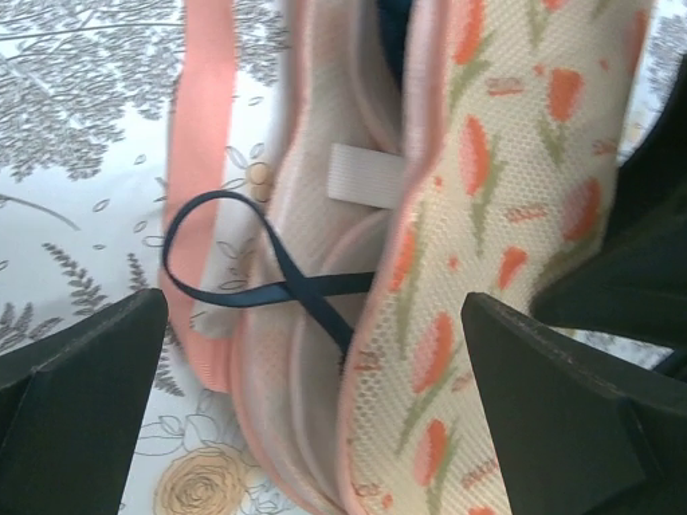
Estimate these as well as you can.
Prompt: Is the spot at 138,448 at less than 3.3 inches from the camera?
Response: No

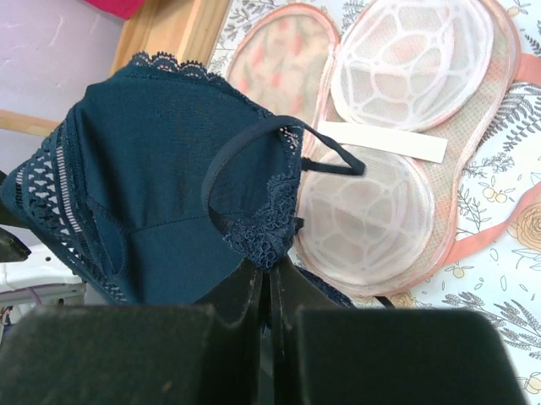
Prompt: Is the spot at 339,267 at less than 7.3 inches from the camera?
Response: No

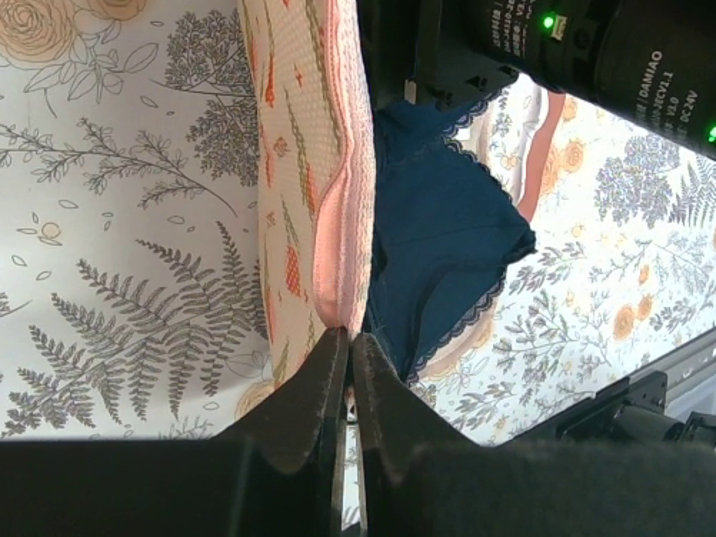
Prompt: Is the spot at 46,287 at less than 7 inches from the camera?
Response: No

